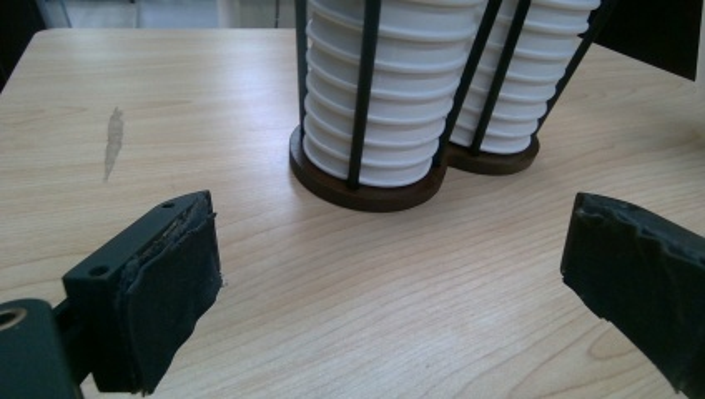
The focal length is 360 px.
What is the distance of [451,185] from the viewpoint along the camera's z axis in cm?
24.9

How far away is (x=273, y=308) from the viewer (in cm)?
16.2

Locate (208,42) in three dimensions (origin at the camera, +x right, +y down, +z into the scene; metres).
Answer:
(-0.161, -0.177, 0.403)

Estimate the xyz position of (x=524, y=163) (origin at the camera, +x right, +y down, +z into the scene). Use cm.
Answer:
(12.8, -2.7, 26.8)

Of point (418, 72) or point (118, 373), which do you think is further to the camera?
point (418, 72)

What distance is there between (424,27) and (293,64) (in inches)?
9.98

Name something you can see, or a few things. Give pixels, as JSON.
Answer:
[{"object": "two-ring cup rack", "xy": [366, 188]}]

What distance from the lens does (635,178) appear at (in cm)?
28.7

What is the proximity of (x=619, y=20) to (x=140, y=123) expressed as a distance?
1386 mm

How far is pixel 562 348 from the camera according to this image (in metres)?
0.163

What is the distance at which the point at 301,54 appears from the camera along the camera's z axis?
0.213 m

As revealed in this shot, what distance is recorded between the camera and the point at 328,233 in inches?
7.86

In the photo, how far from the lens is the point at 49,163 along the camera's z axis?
21.5cm

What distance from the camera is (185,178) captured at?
0.220m

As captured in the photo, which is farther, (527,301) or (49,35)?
(49,35)

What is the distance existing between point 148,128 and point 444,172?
0.689 feet

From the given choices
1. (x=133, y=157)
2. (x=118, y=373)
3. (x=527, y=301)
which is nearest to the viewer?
(x=118, y=373)

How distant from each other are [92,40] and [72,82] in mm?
104
